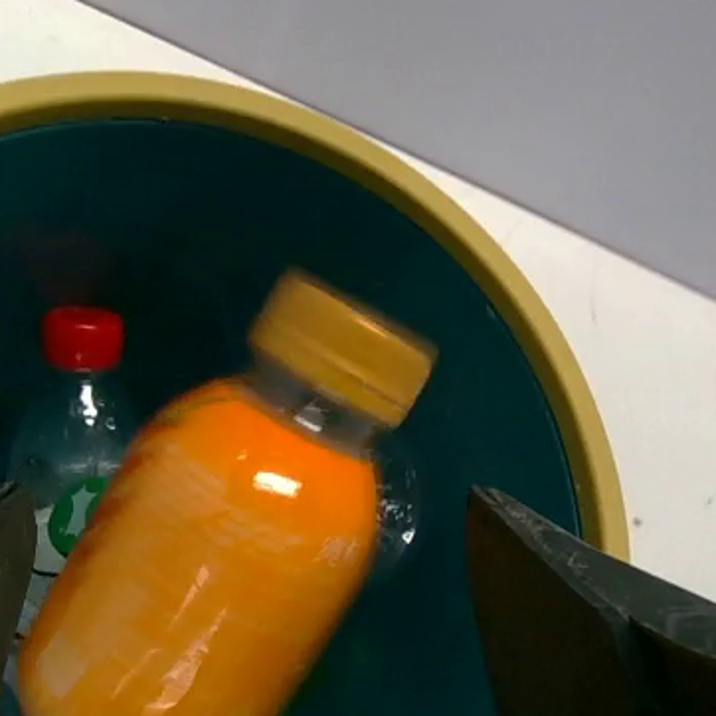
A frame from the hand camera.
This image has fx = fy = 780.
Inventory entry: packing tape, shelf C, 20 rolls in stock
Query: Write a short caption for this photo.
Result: Bottles in a round bin
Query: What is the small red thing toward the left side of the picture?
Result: A bottle cap
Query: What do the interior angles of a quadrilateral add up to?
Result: The interior angles of a quadrilateral add up to 360 degrees.
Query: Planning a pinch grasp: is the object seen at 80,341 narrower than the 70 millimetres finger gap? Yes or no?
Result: Yes
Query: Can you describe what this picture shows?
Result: A large orange bottle with a yellowish cap and a clear bottle with a red cap are seen in a dark teal round container with a tan rim, with dark gripper fingers at the edges.
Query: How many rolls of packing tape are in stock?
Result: 20 rolls
